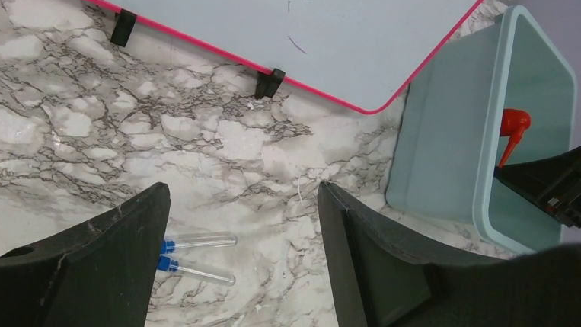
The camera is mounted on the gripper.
Q: whats the distance to the pink-framed whiteboard at (278, 7) from the gripper fingers
Use mm.
A: 213 millimetres
